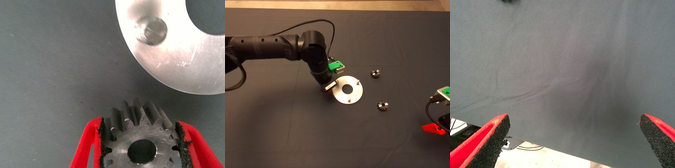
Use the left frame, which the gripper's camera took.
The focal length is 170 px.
Looking at this photo, would you say the disc at (186,52) is nearer to the camera than the planetary gear at (142,151)?
No.
Distance, the spot at (70,110) to the planetary gear at (142,151), in cm?
Approx. 6.8 centimeters.
What's the camera depth reading for the spot at (179,93), in cm?
Approx. 12.9 centimeters.
Taking 20 centimeters as the threshold, is the spot at (201,37) beyond it from the camera?
No.
From the camera, how far is the spot at (70,110), in cm?
Approx. 13.4 centimeters.
Quick one: depth of the spot at (213,26), in cm?
Approx. 11.1 centimeters.
